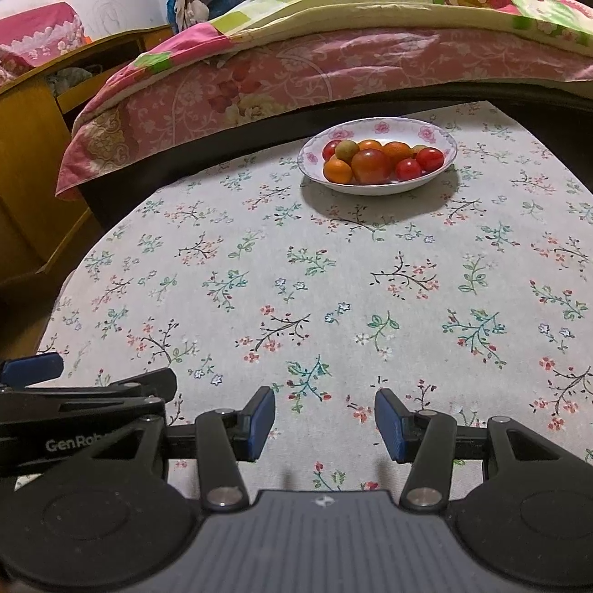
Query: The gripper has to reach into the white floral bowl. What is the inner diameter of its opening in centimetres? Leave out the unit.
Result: 16.6
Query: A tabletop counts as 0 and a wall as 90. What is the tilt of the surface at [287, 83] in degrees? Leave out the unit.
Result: 61
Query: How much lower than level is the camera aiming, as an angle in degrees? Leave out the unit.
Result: 47
